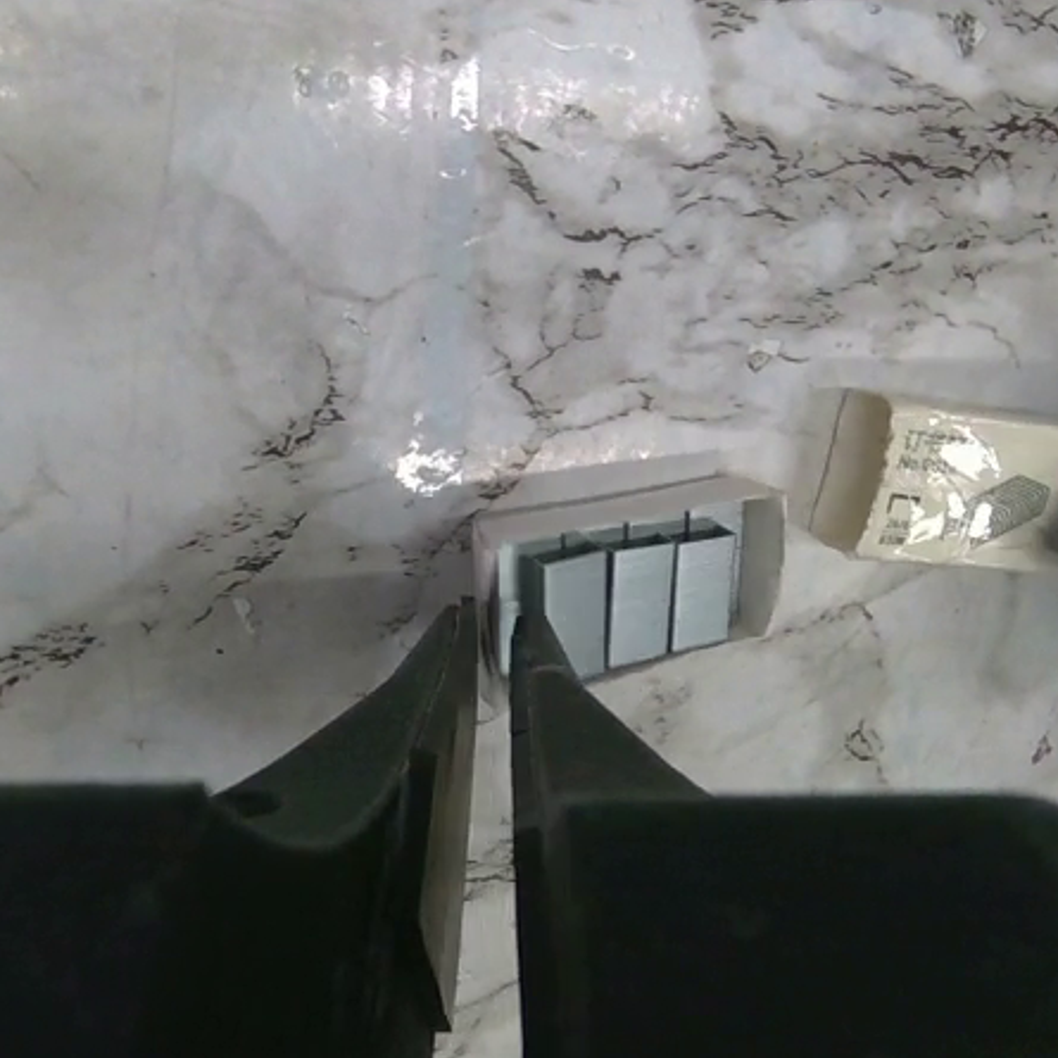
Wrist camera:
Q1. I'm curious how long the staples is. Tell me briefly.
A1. About 2.1 cm, I think.

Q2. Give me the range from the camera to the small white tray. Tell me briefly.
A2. Close to 16.9 cm.

